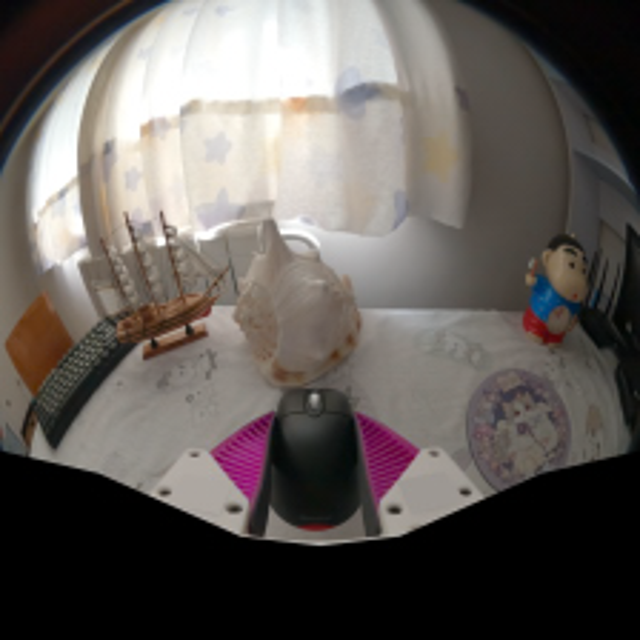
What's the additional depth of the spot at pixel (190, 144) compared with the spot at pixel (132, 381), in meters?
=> approx. 0.090 m
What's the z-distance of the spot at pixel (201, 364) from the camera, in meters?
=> approx. 0.352 m
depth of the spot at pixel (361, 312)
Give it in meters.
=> approx. 0.451 m
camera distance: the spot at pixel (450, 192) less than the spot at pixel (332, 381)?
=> no
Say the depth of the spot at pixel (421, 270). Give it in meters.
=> approx. 0.646 m
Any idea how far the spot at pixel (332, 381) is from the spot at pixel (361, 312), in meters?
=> approx. 0.165 m
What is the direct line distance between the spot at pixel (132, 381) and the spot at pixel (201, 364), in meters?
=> approx. 0.132 m
